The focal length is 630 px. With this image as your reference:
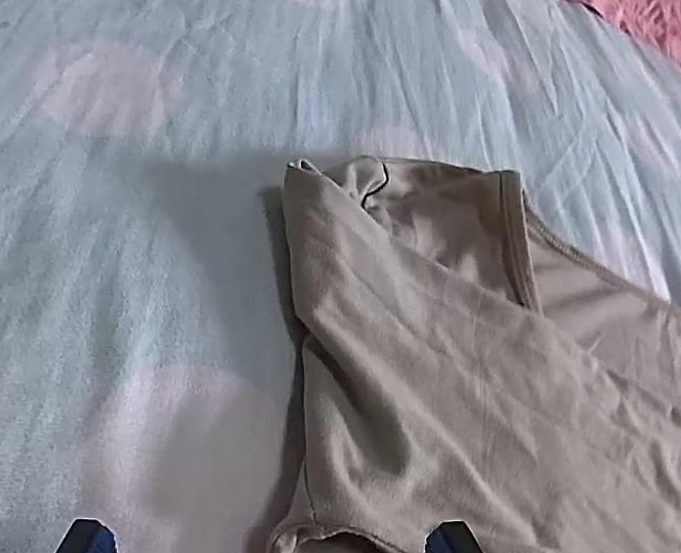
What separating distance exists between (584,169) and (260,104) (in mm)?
220

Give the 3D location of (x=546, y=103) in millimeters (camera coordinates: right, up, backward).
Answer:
(148, 126, -423)

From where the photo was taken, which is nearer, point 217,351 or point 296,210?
point 217,351

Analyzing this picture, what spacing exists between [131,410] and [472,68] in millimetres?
330

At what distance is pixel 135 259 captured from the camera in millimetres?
213

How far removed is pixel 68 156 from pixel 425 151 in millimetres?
178

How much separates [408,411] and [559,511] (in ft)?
0.243

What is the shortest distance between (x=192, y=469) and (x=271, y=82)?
8.03 inches

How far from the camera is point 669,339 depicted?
0.323 m

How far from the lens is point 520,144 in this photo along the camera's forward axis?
0.373 m

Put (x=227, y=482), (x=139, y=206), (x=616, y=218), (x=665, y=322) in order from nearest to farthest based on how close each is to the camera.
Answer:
1. (x=227, y=482)
2. (x=139, y=206)
3. (x=665, y=322)
4. (x=616, y=218)

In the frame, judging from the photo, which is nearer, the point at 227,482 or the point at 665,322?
the point at 227,482

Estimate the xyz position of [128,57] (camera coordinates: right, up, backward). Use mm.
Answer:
(-98, 108, -278)

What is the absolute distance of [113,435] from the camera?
0.563 ft

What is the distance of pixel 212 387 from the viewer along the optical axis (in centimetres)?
19.5

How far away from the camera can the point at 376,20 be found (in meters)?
0.394

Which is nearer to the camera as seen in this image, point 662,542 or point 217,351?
point 217,351

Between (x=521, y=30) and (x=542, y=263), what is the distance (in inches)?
11.26

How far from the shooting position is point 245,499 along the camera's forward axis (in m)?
0.177

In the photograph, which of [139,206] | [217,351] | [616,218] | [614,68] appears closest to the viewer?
[217,351]

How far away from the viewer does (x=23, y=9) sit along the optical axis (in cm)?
27.4

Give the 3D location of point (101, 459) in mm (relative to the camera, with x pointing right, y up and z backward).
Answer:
(-68, -52, -166)

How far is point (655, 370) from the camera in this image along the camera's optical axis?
302 mm
